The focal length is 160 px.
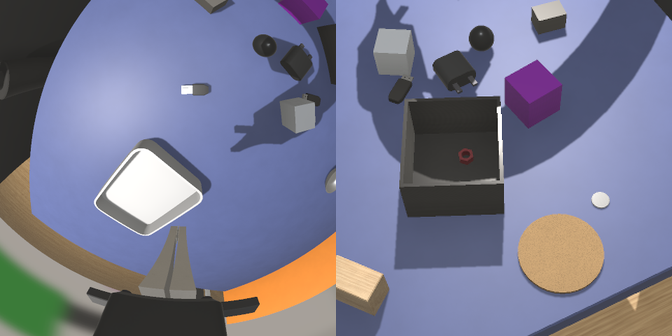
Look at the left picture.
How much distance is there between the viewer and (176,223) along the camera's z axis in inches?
13.57

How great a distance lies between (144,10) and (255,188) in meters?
0.36

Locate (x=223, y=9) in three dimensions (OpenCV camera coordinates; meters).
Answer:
(0.064, -0.215, 0.125)

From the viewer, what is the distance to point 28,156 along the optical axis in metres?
0.56

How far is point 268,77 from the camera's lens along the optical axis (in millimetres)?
169

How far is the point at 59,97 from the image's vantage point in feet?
0.70

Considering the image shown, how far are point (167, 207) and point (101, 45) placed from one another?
1.023 feet

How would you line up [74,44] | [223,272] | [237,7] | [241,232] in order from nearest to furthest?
[237,7]
[74,44]
[241,232]
[223,272]

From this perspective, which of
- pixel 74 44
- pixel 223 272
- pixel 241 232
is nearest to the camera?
pixel 74 44

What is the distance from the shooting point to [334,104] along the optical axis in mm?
157

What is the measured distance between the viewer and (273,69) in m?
0.16

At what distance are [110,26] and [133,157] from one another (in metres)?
0.22

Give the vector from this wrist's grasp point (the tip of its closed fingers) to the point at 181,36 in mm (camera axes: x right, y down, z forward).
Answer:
(3, -226, 26)

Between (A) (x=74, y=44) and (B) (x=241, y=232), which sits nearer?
(A) (x=74, y=44)

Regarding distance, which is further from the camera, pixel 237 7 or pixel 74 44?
pixel 74 44

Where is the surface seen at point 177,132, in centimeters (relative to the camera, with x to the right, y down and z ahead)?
(1.4, -5.3, 23.3)

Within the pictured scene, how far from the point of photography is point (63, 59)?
0.18 meters

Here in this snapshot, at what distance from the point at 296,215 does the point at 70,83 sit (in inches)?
23.18

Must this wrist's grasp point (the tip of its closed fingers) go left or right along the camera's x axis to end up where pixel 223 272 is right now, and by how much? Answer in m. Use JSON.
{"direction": "right", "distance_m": 0.202}

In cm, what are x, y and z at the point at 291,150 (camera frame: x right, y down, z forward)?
(22.2, -3.3, 22.2)

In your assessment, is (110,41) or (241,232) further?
(241,232)

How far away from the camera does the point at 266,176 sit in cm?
25.7

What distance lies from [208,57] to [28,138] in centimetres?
73.1

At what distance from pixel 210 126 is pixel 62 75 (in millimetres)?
261

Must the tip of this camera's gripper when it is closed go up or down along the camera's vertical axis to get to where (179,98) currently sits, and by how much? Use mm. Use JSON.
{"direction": "up", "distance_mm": 150}

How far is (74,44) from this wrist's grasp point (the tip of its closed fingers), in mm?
297

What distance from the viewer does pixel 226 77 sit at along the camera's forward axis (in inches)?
7.13
